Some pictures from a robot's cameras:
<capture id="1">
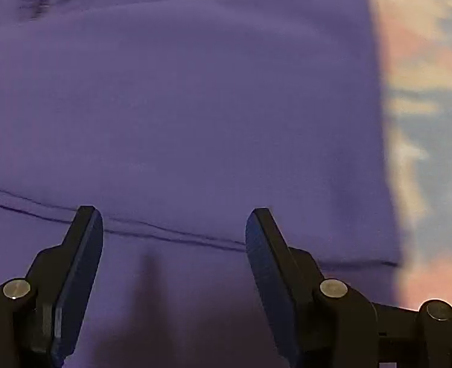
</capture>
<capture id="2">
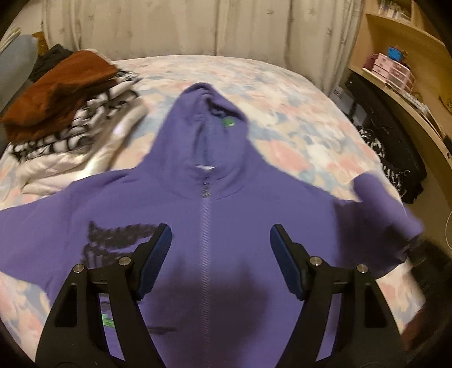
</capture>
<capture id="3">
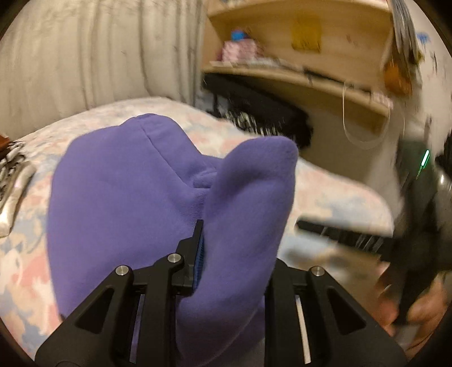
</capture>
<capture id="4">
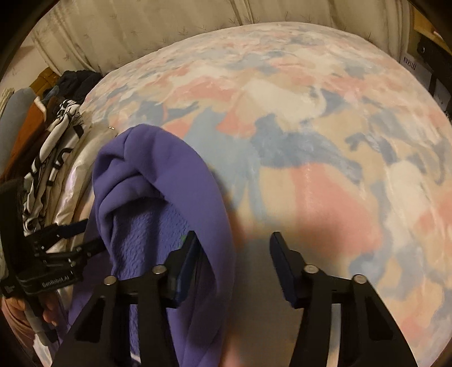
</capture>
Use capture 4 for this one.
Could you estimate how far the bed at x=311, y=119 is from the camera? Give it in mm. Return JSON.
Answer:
{"estimate_mm": 224}
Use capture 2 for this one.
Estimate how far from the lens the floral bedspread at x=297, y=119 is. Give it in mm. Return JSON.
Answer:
{"estimate_mm": 512}
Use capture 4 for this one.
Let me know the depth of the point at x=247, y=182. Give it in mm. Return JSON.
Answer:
{"estimate_mm": 197}
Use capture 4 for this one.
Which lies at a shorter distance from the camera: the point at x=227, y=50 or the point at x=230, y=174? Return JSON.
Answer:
{"estimate": "point at x=230, y=174"}
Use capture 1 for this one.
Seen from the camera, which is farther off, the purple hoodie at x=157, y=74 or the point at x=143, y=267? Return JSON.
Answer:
{"estimate": "purple hoodie at x=157, y=74"}
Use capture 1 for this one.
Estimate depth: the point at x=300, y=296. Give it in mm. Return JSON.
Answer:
{"estimate_mm": 83}
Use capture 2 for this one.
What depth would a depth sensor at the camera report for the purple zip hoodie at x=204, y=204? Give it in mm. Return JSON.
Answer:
{"estimate_mm": 262}
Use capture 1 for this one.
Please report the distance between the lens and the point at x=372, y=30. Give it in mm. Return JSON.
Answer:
{"estimate_mm": 225}
